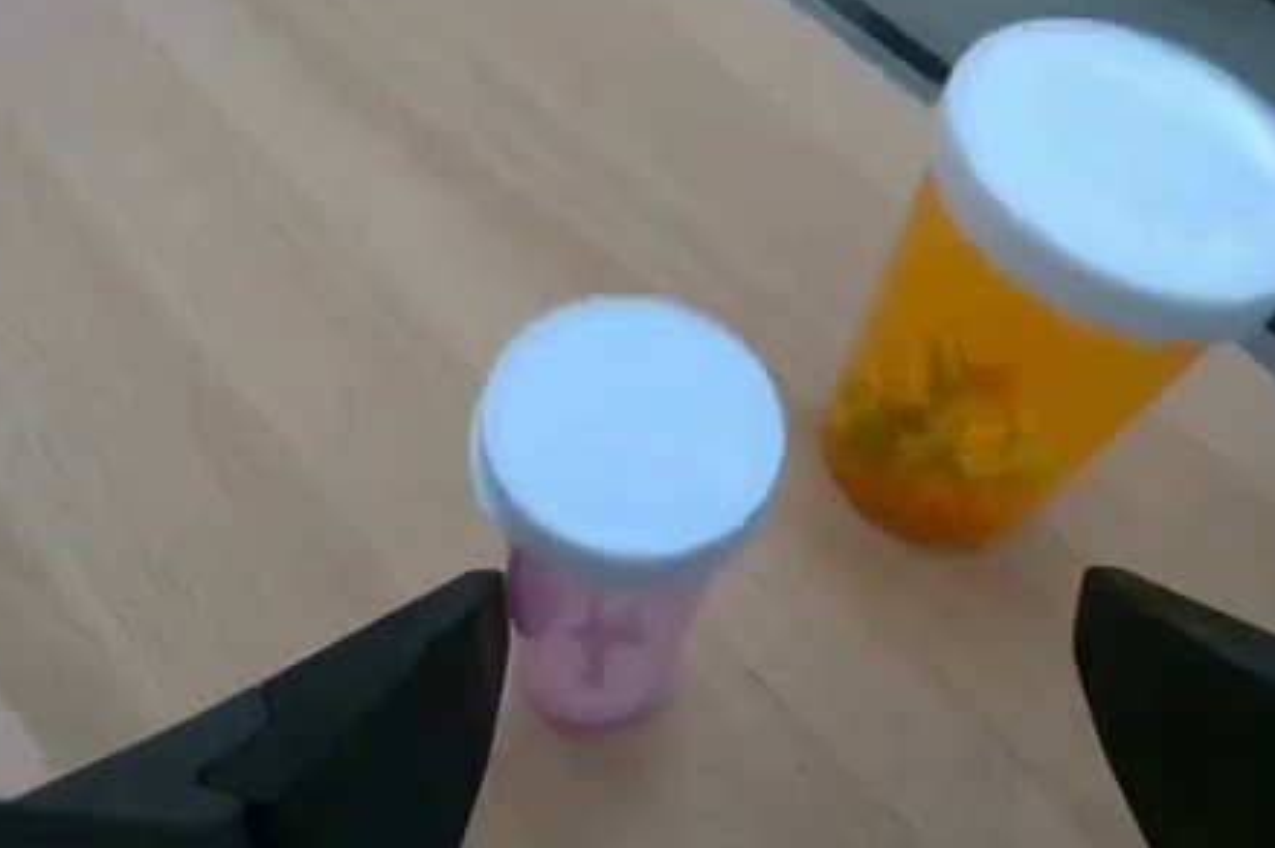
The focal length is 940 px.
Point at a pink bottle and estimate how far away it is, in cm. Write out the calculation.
Position in the image: (620, 503)
Opposite edges: (472, 427), (716, 568)
Size in pixels = √((716 - 472)² + (568 - 427)²) = 282 px
True size ≈ 2.4 cm
Depth = focal length × true size / size in pixels = 940 × 2.4 / 282 = 8.0 cm
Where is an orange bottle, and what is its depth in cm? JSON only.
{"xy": [1067, 288], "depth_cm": 9.7}
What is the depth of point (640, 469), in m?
0.08
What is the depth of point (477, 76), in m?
0.19
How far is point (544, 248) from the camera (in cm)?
16.8
